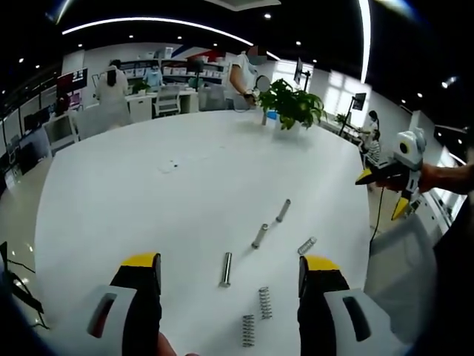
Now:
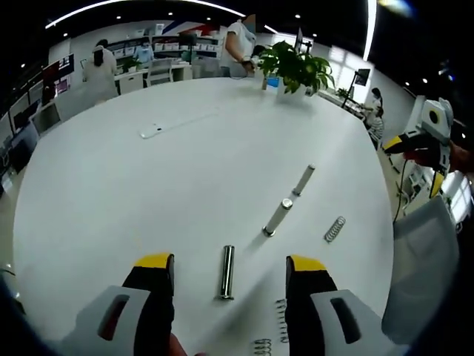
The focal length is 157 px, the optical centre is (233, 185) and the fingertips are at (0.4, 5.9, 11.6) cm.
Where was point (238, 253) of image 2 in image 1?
[234, 259]
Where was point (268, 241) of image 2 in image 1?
[255, 252]
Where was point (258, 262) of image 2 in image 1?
[247, 264]
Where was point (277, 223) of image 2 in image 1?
[260, 240]
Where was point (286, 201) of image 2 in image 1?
[265, 225]
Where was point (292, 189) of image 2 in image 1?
[276, 216]
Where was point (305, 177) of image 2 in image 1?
[285, 208]
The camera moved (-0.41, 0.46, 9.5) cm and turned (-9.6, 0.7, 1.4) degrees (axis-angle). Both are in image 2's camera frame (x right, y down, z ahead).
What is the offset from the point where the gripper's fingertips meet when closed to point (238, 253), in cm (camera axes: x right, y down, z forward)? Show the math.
Same point in image 1: (234, 259)
Lens distortion: too large to triangulate
Depth by eye ≈ 15.9 cm
Right of the camera ≈ 0.6 cm
Down from the camera ≈ 7.4 cm
From the fingertips = (right, down, depth) - fingertips = (0.6, 7.4, 15.9) - (0.4, 5.9, 11.6) = (0.2, 1.5, 4.3) cm
If I closed now, would that point be between the fingertips? no
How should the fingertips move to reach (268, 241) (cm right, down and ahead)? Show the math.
Same point in image 1: (255, 252)
Lens distortion: too large to triangulate
Depth by eye ≈ 17.4 cm
Right of the camera ≈ 4.1 cm
Down from the camera ≈ 6.6 cm
From the fingertips = (right, down, depth) - fingertips = (4.1, 6.6, 17.4) - (0.4, 5.9, 11.6) = (3.7, 0.7, 5.8) cm
If I closed now, would that point be between the fingertips? no
